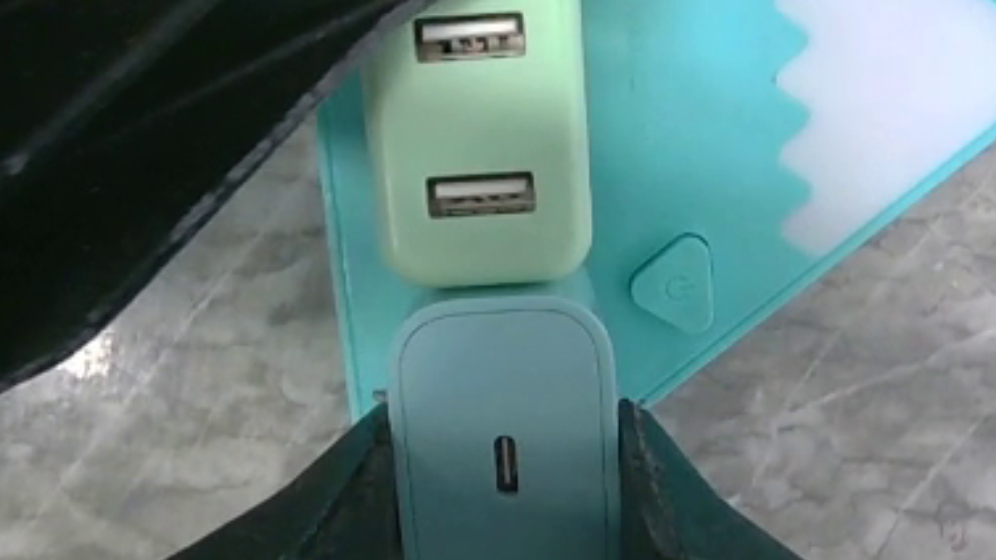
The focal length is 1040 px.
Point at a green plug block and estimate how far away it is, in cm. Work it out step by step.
Position in the image: (479, 85)
Edge pixels: (368, 121), (584, 109)
Size in the image = √((584 - 368)² + (121 - 109)²) = 216 px
True size ≈ 2.5 cm
Depth = focal length × true size / size in the image = 1040 × 2.5 / 216 = 12.0 cm
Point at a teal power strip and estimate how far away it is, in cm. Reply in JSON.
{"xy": [801, 64], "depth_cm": 16.2}
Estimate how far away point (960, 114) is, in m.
0.164
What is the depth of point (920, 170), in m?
0.166
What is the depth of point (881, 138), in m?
0.164
